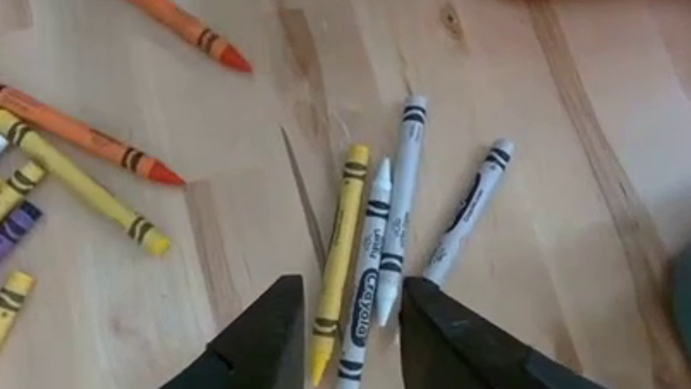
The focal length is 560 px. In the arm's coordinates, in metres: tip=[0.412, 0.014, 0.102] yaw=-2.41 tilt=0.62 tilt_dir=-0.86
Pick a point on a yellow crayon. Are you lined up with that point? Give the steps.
Yellow crayon: at (325, 322)
Going straight down, the gripper lands at: (336, 333)
Gap right in the picture ≈ -0.004 m
Gap up in the picture ≈ 0.003 m
Picture right, in the arm's axes = (cos(yaw), sin(yaw)) = (cos(-2.41), sin(-2.41)) = (-0.744, -0.668)
Picture up, in the arm's axes = (-sin(yaw), cos(yaw)) = (0.668, -0.744)
Move = gap right × picture right + gap up × picture up = -0.004 × (-0.744, -0.668) + 0.003 × (0.668, -0.744) = (0.005, 0.000) m
Target = tip + move = (0.412, 0.014) + (0.005, 0.000) = (0.417, 0.014) m
Distance to move = √(0.005² + 0.000²) = 0.005 m
Lined up (within 0.02 m)? 0.005 < 0.02, so yes
